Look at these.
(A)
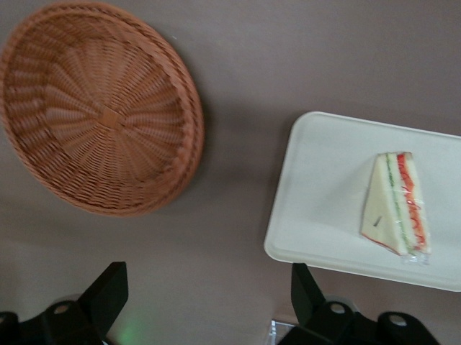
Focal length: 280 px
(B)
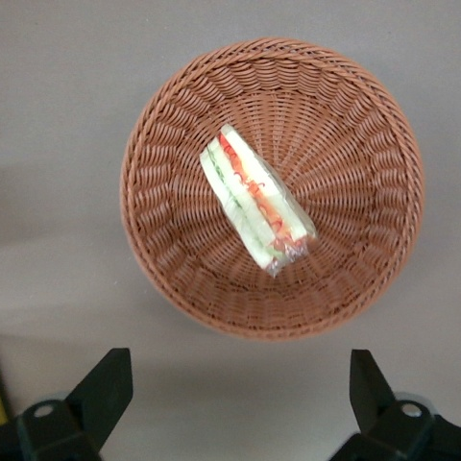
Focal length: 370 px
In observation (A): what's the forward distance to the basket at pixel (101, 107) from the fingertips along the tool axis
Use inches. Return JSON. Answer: {"result_in": 10.9}
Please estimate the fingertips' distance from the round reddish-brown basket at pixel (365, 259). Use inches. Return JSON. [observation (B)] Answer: {"result_in": 10.3}
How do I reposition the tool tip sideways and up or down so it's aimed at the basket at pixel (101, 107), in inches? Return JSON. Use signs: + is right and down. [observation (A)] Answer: {"right_in": -7.2, "down_in": -4.4}
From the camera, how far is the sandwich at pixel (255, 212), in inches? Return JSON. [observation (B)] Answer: {"result_in": 12.1}
